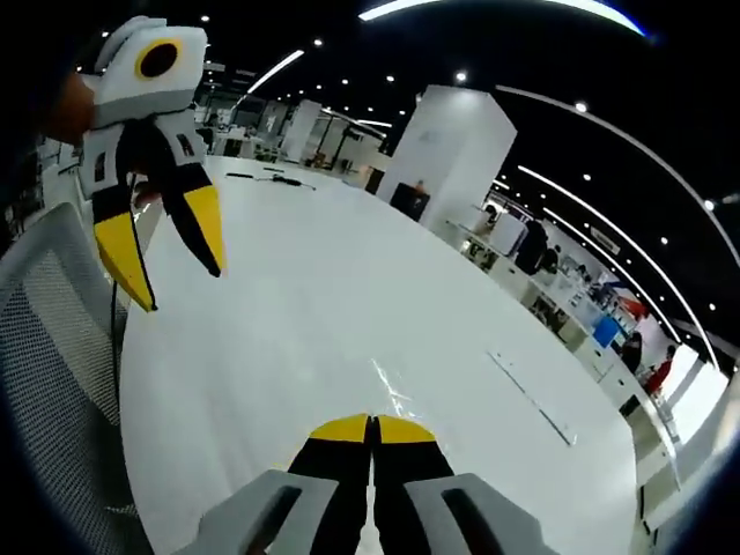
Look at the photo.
pixel x=500, y=180 observed depth: 4655 millimetres.
pixel x=320, y=338 observed depth: 310 millimetres.
pixel x=332, y=133 observed depth: 5110 millimetres.
pixel x=369, y=325 observed depth: 375 millimetres.
pixel x=317, y=226 observed depth: 644 millimetres.
pixel x=565, y=221 observed depth: 3965 millimetres.
